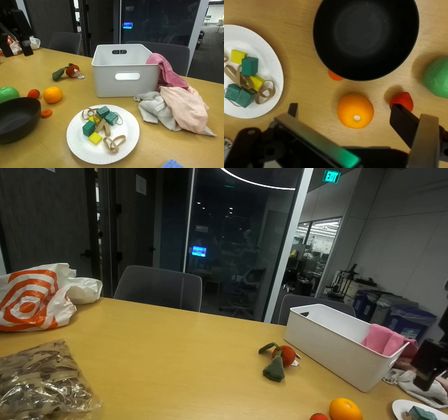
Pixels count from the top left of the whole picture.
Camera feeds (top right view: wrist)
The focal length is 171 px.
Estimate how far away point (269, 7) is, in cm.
36.9
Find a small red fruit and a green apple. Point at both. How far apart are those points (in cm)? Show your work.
Small red fruit: pixel (404, 99), depth ≈ 35.4 cm
Green apple: pixel (443, 77), depth ≈ 30.1 cm
Gap across the image ≈ 6.0 cm
Depth gap = 35.4 − 30.1 = 5.3 cm
Straight-line distance = √(gap across the image² + depth gap²) = √(6.0² + 5.3²) = 8.0 cm
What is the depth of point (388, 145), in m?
0.43
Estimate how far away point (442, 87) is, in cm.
30.4
